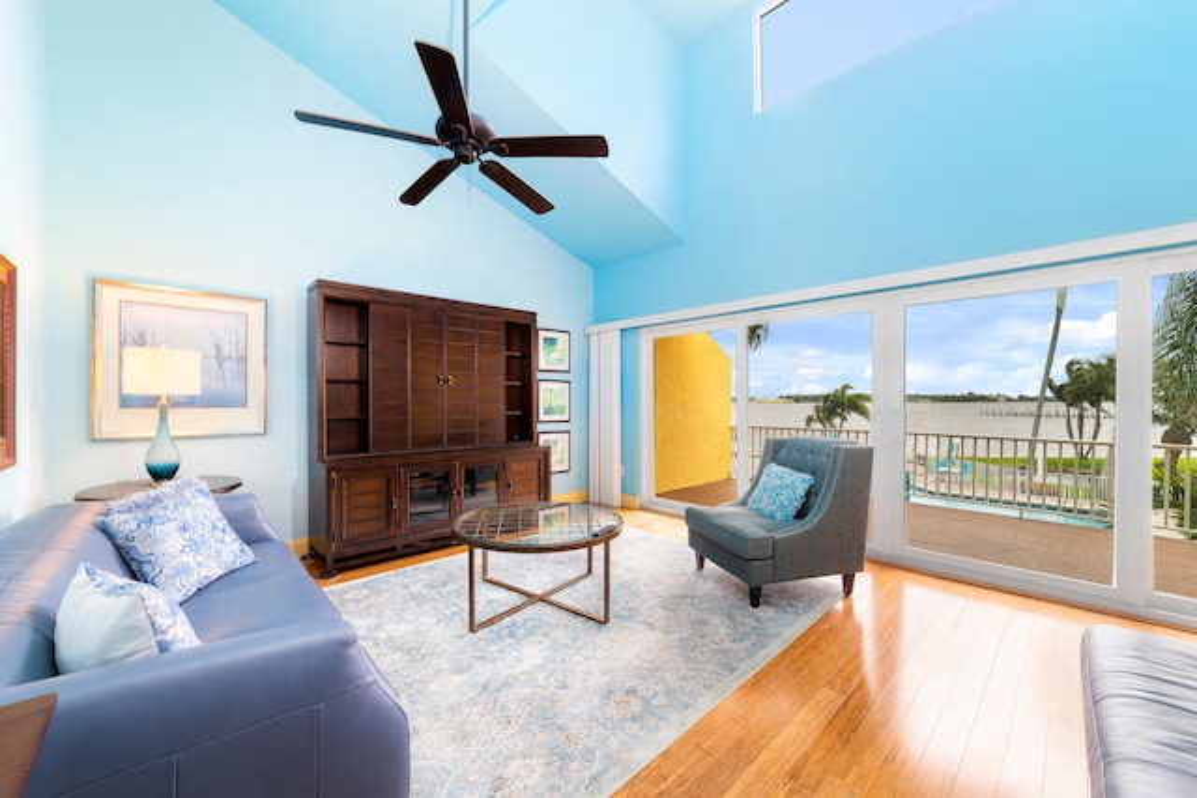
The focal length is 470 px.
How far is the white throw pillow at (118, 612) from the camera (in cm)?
100.5
